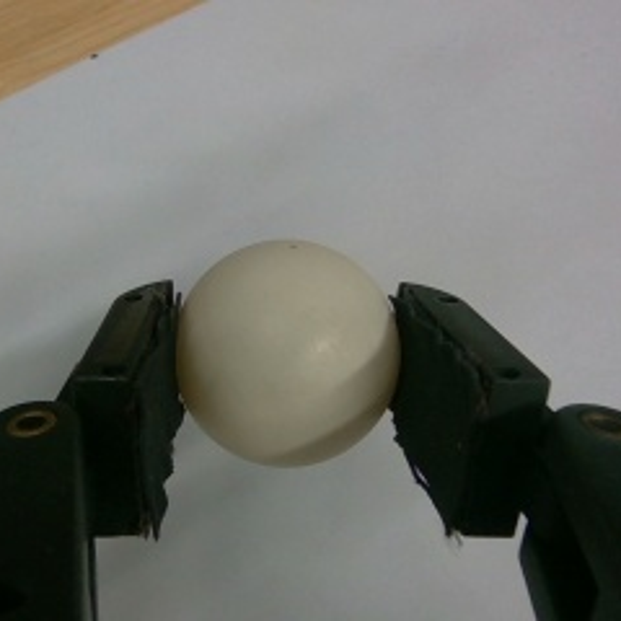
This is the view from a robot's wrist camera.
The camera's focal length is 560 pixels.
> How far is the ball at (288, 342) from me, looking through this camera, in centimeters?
8.5 centimeters.
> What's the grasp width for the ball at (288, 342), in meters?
0.037 meters.
